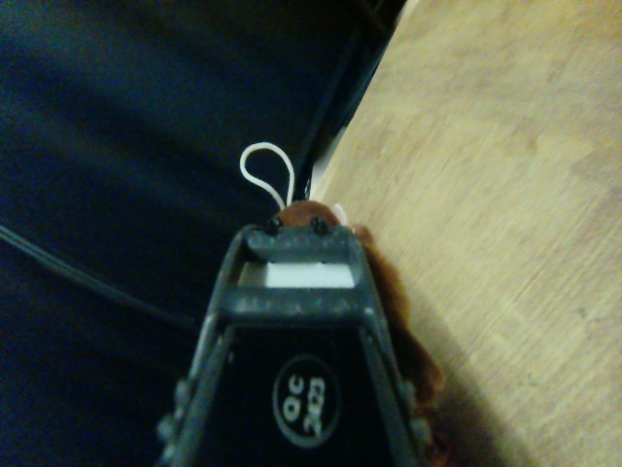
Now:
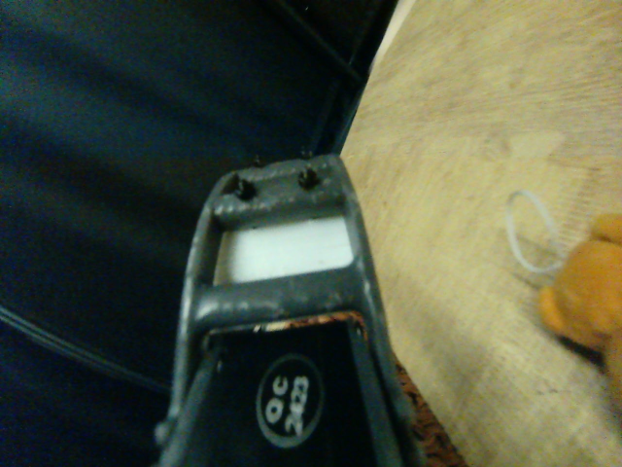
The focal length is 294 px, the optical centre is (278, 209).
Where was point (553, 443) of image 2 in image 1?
[525, 427]
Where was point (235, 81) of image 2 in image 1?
[249, 21]
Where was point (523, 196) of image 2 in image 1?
[540, 200]
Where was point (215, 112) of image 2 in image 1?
[225, 56]
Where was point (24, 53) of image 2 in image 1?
out of view
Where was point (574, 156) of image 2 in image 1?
[599, 171]
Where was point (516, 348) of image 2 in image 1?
[506, 341]
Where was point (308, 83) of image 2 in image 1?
[327, 29]
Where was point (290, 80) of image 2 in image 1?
[308, 24]
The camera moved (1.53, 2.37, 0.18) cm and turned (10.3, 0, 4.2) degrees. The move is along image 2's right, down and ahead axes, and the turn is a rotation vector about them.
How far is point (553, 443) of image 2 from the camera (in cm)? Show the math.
Match in image 1: (525, 427)
Lens distortion: too large to triangulate
Depth ~ 12.3 cm
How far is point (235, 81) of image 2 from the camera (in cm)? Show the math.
Match in image 1: (249, 21)
Lens distortion: small
Without the rotation = (249, 21) rotated by (-10.3, 0, -4.2) degrees = (241, 91)
Shift in y = 91 - 81 = 10 px
Pixels from centre = 91 - 209 = -118 px
Depth = (focal length * move down - pixels from centre * move ahead) / shift = (294 * 2.37 - (-118) * 0.18) / 10 = (696.78 - (-21.24)) / 10 = 718.02 / 10 = 71.8 cm
